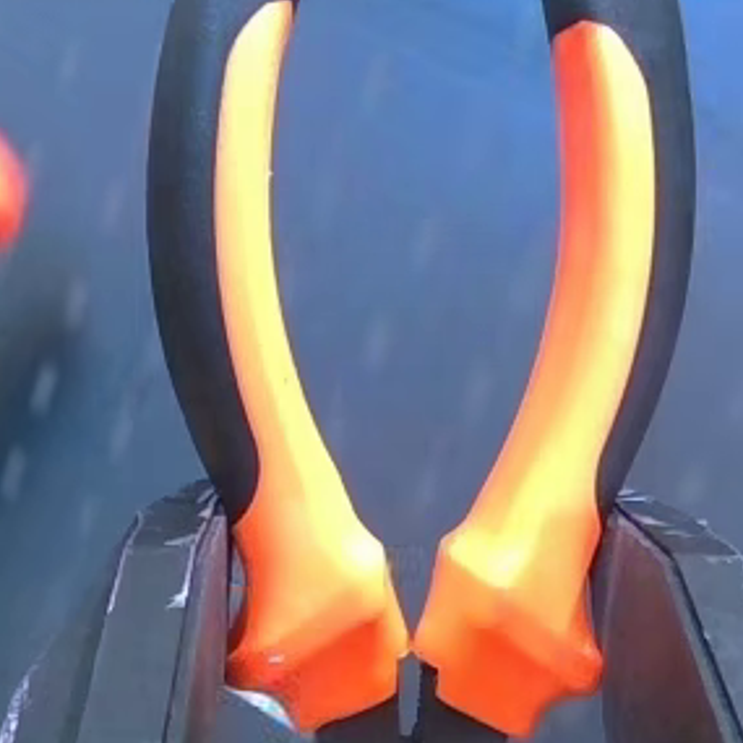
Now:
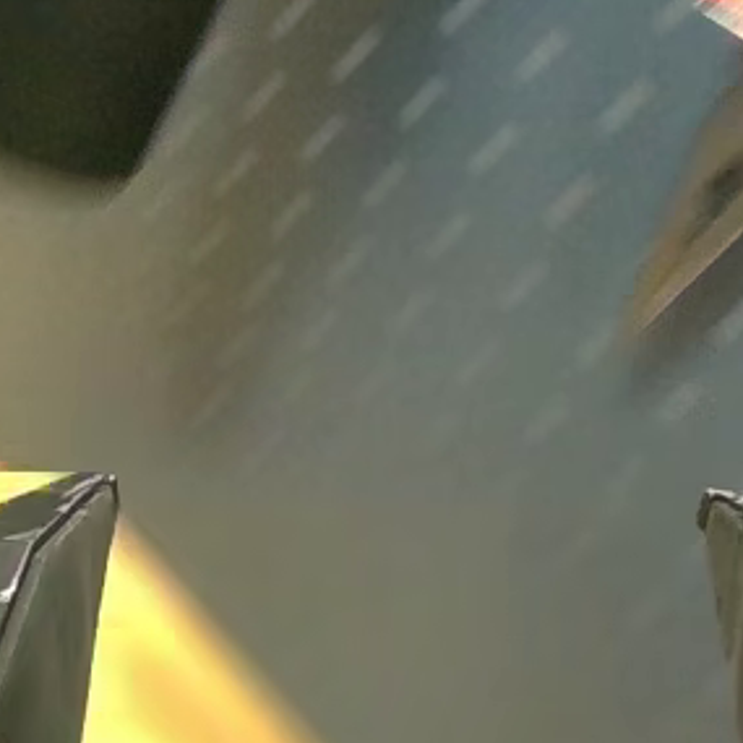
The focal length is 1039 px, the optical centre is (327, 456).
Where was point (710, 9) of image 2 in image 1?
hidden
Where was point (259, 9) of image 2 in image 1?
out of view
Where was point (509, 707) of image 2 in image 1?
out of view
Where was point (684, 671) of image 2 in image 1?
out of view
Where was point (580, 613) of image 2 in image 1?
out of view
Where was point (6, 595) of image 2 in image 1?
on the gripper
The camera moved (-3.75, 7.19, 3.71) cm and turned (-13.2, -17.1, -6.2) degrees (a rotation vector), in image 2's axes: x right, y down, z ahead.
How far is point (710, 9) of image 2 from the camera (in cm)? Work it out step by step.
In image 1: hidden, so can't triangulate
Depth ≈ 22.2 cm
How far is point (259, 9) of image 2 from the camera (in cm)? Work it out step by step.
In image 1: out of view, so can't triangulate
Depth ≈ 29.9 cm
